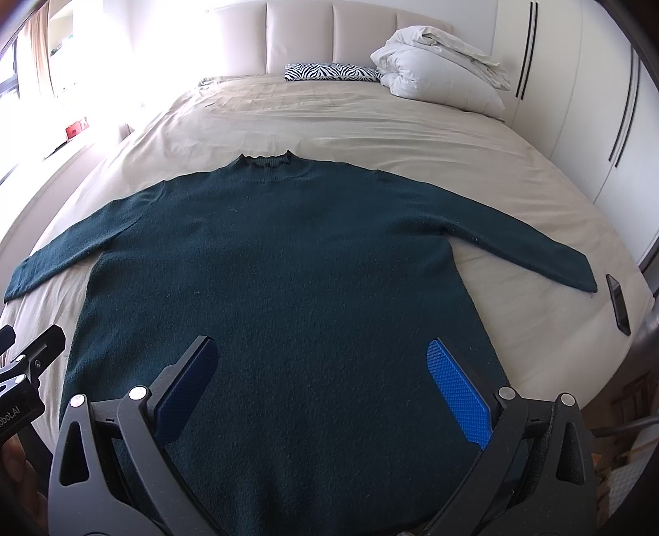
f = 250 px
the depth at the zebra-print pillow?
about 1127mm
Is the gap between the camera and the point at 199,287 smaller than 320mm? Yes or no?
yes
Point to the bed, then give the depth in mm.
371,124, 617mm
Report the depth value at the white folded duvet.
about 774mm
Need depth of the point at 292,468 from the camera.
about 145mm
